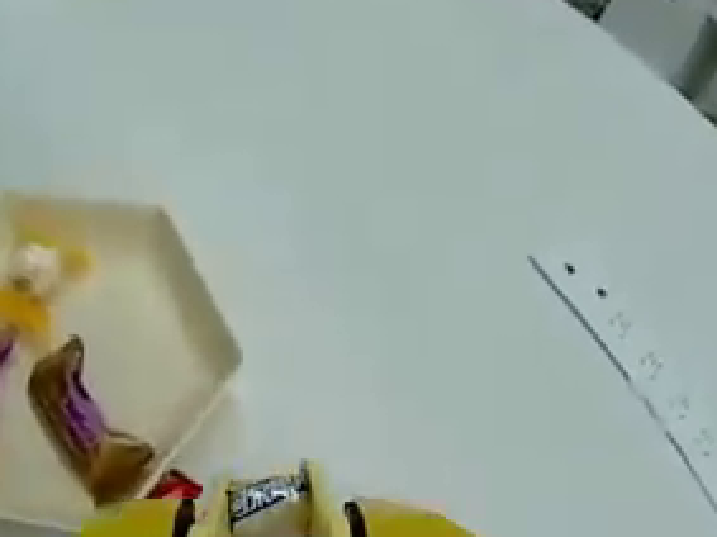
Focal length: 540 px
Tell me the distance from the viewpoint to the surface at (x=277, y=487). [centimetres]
About 13.0 cm.
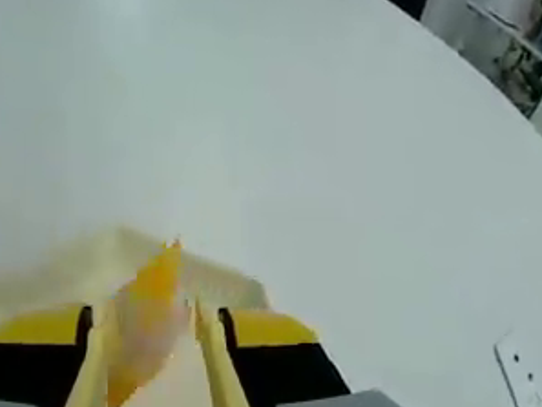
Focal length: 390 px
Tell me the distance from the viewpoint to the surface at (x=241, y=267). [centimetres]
About 32.4 cm.
